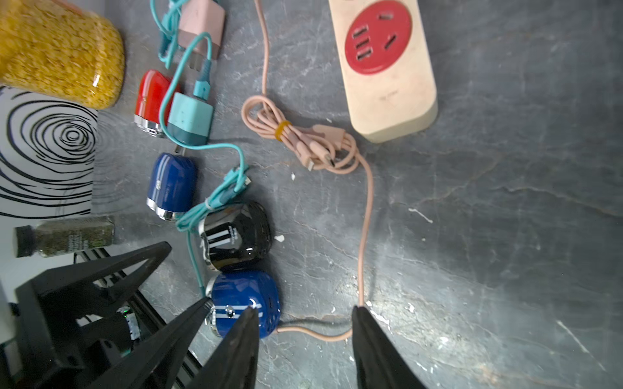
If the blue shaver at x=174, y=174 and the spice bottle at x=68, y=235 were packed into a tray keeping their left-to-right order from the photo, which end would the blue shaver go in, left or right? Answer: right
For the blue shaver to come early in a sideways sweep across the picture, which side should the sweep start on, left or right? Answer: left
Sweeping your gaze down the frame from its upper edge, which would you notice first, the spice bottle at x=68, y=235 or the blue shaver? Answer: the blue shaver
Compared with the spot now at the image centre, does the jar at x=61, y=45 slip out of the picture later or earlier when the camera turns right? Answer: earlier
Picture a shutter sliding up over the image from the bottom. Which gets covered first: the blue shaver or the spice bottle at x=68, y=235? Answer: the spice bottle
